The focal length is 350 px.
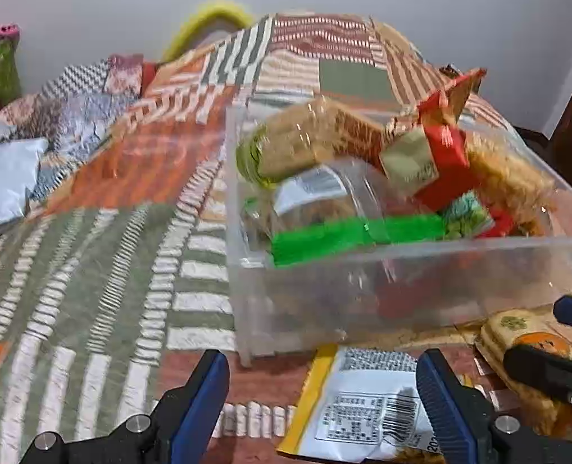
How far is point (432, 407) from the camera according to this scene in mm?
87

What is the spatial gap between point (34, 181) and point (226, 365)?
61.7cm

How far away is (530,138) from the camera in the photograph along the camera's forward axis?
1.88m

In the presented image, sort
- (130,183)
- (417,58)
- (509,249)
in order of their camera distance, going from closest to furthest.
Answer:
(509,249) < (130,183) < (417,58)

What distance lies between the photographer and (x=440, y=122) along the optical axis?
0.15 m

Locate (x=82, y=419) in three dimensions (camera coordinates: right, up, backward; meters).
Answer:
(-0.106, -0.089, -0.132)

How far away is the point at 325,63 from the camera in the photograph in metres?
0.48

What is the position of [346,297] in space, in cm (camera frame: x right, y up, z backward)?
(2.6, -2.8, -14.5)

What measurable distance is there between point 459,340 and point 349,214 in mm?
111

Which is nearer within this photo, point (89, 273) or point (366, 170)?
point (366, 170)

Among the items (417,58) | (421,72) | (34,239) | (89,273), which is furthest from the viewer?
(417,58)

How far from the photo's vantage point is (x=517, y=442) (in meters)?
0.05

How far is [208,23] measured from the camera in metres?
1.26

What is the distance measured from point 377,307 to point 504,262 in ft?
0.23

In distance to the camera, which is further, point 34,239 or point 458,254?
point 34,239

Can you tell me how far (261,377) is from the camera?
0.536 ft

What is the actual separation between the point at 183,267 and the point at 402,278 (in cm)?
13.7

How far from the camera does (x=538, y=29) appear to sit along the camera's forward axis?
1.31 m

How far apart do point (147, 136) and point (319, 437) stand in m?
0.33

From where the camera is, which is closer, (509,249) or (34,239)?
(509,249)

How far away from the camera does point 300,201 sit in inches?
5.23

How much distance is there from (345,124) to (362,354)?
0.12 meters

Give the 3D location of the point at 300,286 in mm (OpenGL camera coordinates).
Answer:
(6, -21, -132)
